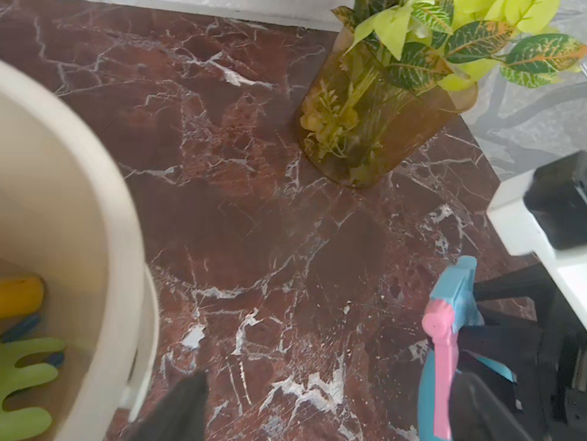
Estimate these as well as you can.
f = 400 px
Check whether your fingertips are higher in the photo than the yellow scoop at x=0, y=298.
no
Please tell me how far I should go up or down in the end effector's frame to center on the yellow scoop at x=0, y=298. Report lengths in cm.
9.3 down
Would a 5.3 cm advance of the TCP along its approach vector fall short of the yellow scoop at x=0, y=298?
yes
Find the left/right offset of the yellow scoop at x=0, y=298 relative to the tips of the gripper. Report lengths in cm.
20.3 to the left
